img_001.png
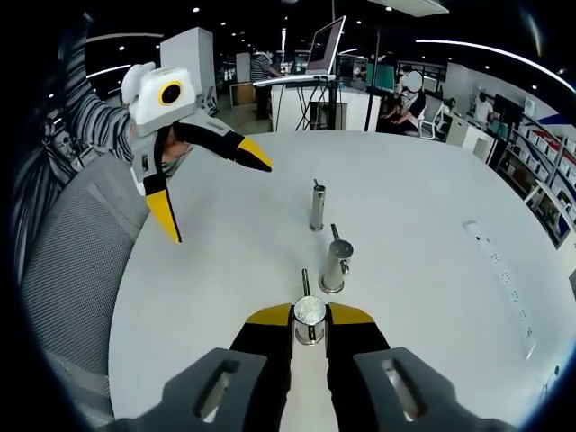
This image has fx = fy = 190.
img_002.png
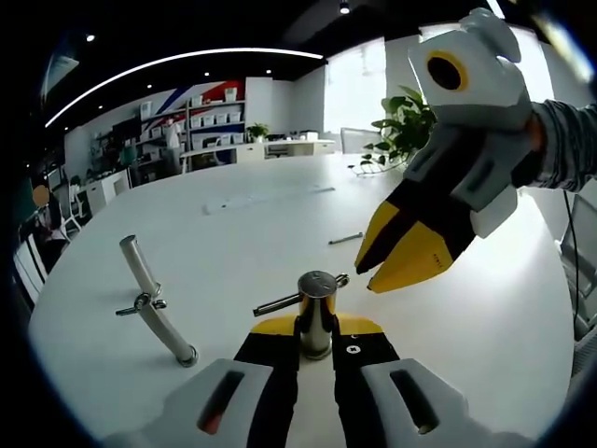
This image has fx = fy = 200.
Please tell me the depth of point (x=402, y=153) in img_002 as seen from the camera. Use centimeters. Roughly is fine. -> 59 cm.
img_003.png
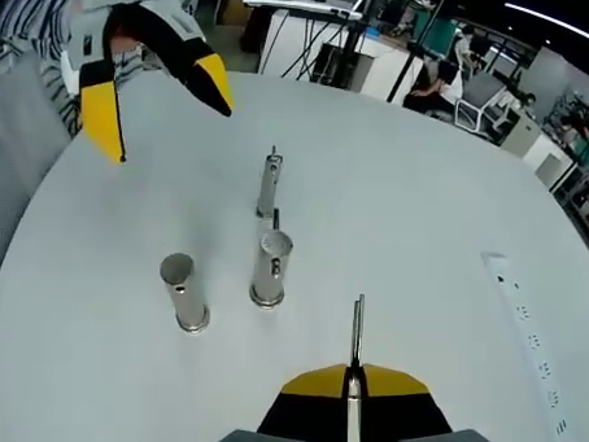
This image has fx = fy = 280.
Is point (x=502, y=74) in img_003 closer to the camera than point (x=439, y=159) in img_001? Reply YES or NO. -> NO.
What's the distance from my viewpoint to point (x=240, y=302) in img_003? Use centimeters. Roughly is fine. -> 20 cm.
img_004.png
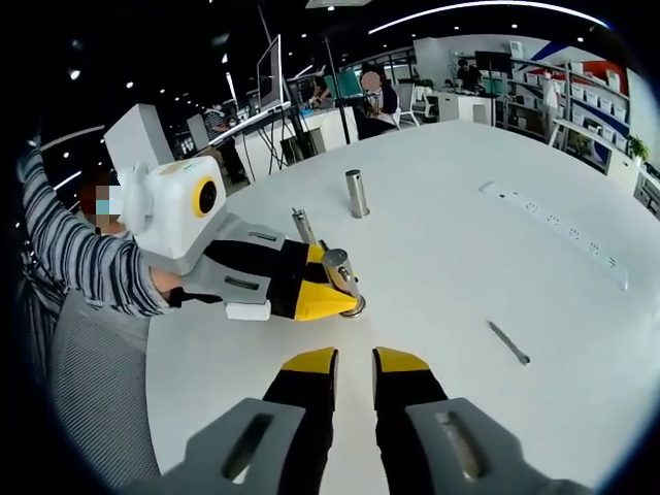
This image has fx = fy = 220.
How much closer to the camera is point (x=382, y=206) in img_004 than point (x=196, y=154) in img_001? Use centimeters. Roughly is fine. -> 13 cm.
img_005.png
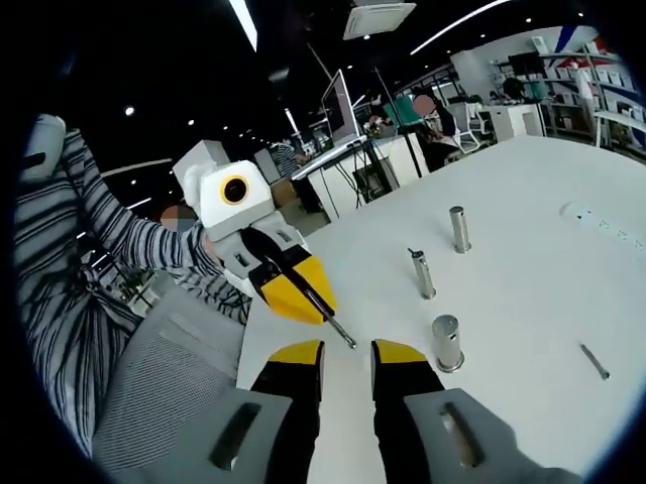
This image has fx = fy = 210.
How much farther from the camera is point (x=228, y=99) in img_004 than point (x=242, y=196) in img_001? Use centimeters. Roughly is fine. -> 306 cm.
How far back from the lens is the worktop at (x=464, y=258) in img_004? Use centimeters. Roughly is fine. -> 20 cm.
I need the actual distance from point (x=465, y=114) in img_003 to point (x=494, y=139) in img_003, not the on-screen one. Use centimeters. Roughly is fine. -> 134 cm.
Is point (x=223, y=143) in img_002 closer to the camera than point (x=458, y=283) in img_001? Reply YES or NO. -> NO.
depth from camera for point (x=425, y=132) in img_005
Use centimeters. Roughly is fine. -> 198 cm.
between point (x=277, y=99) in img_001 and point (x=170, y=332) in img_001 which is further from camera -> Point (x=277, y=99) in img_001.
